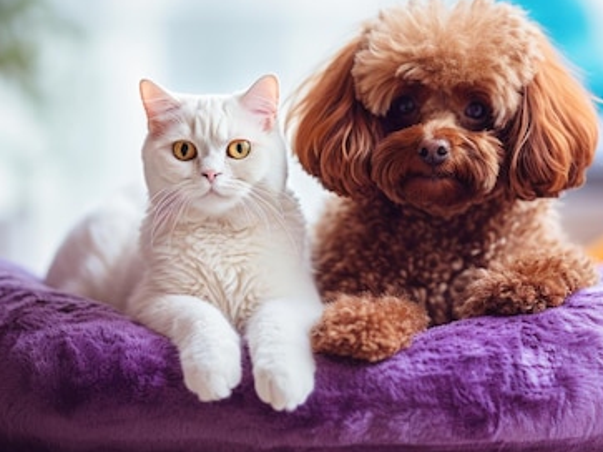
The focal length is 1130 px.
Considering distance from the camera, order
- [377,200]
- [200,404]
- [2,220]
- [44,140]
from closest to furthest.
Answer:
[200,404] → [377,200] → [2,220] → [44,140]

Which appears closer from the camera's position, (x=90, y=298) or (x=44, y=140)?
(x=90, y=298)

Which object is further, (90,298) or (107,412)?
(90,298)

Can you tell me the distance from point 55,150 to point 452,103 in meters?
2.47

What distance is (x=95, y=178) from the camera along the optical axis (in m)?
3.78

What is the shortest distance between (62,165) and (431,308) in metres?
2.38

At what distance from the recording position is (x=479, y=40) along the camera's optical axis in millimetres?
1474

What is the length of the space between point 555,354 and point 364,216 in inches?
14.2

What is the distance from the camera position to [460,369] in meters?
1.38

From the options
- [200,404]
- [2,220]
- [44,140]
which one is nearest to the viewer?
[200,404]

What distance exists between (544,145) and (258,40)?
2473 mm

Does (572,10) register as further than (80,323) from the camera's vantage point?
Yes

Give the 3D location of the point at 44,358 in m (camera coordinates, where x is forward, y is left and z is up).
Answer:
(1.44, 0.32, -0.17)

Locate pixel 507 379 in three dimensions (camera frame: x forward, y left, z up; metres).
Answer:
(1.39, -0.25, -0.19)

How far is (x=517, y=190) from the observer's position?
1.51m

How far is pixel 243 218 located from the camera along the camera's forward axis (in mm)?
1474

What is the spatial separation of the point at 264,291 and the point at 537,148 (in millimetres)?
400

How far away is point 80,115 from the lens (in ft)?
12.3

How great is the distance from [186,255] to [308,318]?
7.1 inches

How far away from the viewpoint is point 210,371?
4.22 feet

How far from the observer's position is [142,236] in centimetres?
154

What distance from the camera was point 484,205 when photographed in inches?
62.5

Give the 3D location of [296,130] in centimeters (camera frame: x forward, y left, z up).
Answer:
(160, 1, 13)
